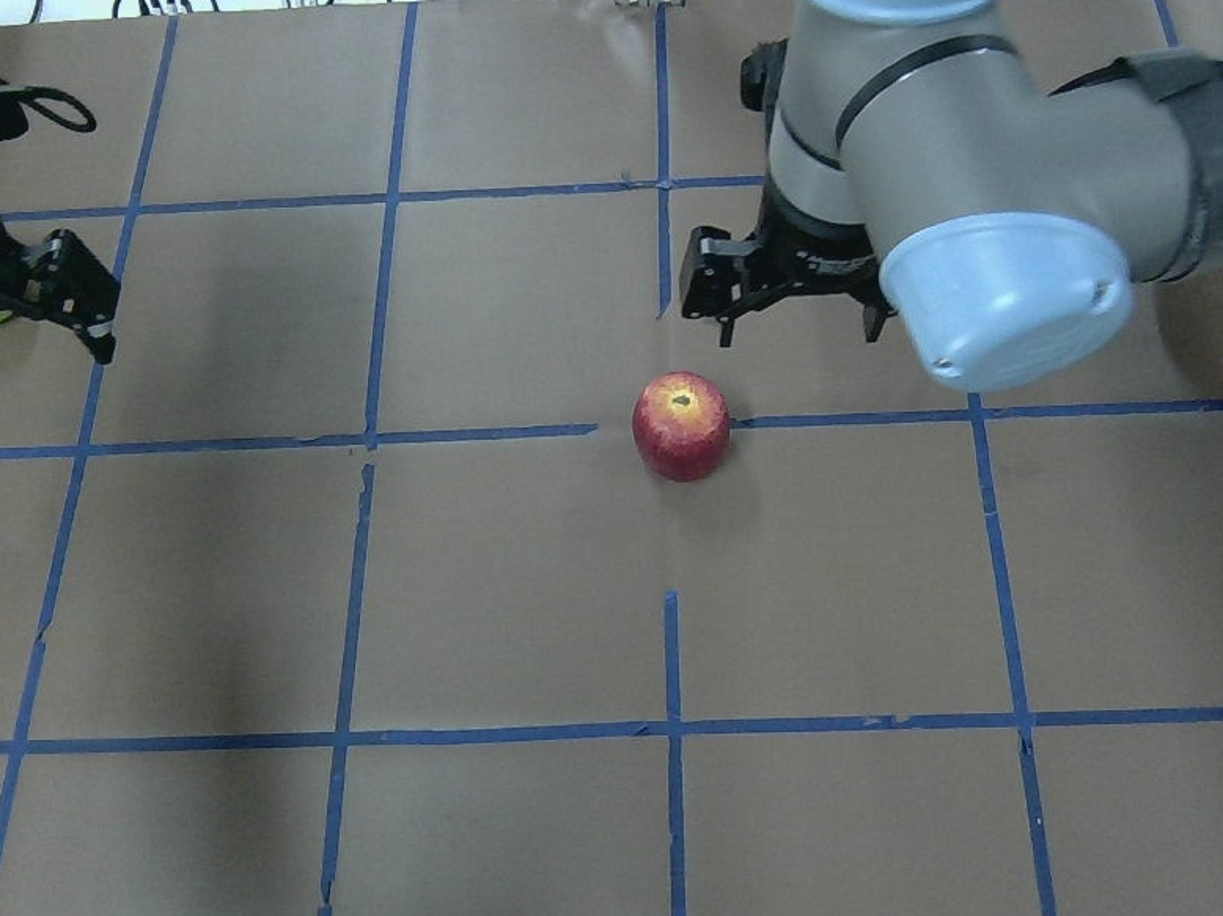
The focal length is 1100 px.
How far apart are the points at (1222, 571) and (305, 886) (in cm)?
69.5
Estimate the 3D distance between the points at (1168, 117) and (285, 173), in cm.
82.2
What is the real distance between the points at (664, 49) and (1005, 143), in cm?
72.1
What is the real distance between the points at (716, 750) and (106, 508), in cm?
51.8
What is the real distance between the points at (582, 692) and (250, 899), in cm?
26.4
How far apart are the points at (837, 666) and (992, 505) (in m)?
0.18
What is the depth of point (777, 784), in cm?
76.6
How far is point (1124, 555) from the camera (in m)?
0.82
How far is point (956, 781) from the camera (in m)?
0.76
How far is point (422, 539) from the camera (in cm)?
85.6
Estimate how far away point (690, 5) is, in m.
1.06
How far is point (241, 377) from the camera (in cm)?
92.1
